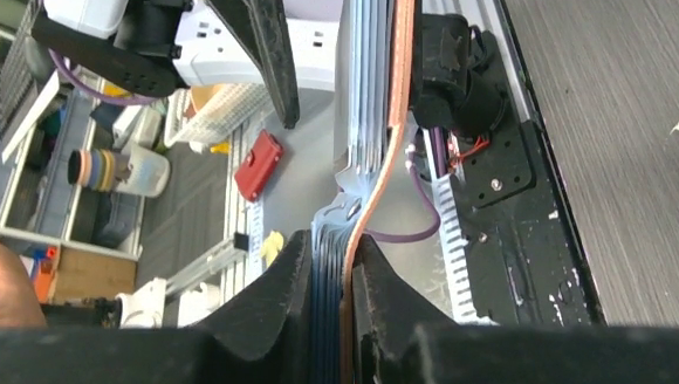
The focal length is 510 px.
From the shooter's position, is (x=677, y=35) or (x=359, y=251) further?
(x=677, y=35)

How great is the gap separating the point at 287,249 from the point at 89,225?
4004 mm

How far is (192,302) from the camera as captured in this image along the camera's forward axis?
2.922 ft

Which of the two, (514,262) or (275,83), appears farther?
(514,262)

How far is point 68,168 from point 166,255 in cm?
102.6

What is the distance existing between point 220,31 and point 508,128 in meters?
0.29

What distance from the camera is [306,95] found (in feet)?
2.71

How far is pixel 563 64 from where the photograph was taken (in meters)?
0.48

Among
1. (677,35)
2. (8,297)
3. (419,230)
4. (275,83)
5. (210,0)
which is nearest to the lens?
(275,83)

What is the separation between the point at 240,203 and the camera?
2.941ft

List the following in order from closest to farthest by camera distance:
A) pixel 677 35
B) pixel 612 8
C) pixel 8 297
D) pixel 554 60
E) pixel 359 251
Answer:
pixel 359 251
pixel 677 35
pixel 612 8
pixel 554 60
pixel 8 297

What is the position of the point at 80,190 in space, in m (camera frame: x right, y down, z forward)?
(-1.841, -0.015, 3.590)

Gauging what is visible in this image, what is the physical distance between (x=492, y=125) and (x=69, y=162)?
3.77 metres

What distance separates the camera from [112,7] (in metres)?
0.38

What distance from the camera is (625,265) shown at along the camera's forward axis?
1.268ft

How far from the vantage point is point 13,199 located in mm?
3383

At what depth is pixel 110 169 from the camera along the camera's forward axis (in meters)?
3.36

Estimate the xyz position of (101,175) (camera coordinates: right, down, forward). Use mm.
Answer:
(-1561, -114, 3314)

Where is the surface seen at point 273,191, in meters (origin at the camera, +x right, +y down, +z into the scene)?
(-0.107, -0.002, 0.821)

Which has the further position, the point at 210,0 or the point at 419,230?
the point at 419,230

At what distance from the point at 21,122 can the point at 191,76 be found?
16.94 inches

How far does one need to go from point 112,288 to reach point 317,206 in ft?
10.50

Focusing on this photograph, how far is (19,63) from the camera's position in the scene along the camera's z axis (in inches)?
27.82
